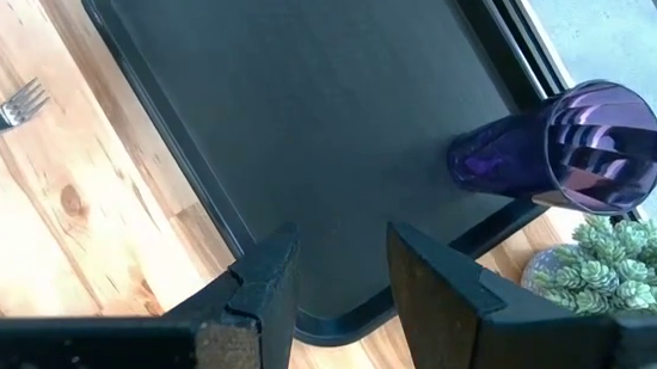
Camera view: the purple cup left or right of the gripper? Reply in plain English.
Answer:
That's right.
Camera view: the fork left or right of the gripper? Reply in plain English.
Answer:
That's left.
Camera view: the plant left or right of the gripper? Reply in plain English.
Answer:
That's right.
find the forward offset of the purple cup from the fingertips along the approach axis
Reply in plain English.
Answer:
I'd say 21.2 centimeters.
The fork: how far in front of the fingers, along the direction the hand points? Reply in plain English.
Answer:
About 25.6 centimeters, forward only.
